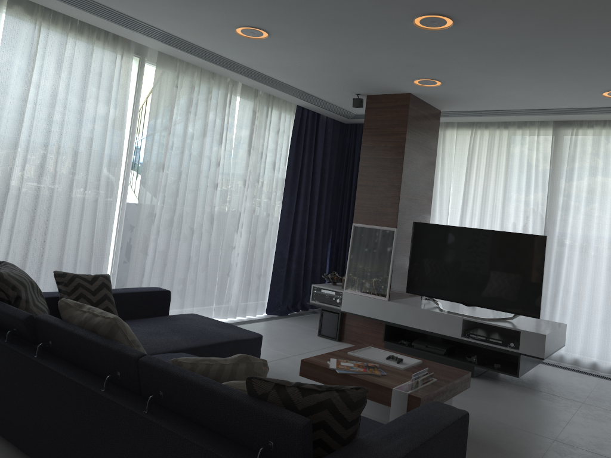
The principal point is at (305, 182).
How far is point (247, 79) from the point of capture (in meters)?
5.44

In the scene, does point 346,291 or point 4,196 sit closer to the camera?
point 4,196

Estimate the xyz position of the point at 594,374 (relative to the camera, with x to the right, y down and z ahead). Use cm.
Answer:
(283, 189, 515)

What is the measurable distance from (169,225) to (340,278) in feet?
6.44

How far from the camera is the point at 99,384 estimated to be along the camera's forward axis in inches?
85.9

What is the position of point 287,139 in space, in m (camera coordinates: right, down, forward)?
(-0.21, -0.52, 6.35)

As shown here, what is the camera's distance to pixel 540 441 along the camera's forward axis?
10.8 feet

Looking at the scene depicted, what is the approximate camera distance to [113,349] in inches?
85.8

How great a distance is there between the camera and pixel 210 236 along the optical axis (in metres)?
5.41

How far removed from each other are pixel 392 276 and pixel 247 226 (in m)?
1.73

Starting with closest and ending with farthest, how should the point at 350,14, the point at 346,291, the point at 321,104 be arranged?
1. the point at 350,14
2. the point at 346,291
3. the point at 321,104

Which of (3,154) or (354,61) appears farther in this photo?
(354,61)

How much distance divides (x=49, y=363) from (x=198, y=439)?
99 cm

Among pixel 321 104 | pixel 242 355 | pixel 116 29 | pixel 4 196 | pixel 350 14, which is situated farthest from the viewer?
pixel 321 104

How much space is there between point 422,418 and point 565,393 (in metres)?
3.07

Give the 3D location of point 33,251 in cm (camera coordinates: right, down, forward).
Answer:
(-210, 54, 407)

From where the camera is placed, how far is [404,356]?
11.8 feet

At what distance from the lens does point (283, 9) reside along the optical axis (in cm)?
345

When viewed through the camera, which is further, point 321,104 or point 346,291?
point 321,104

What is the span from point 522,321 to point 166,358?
3.23 meters

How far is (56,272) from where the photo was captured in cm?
358

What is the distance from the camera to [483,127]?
6275 millimetres

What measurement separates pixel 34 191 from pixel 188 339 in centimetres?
168
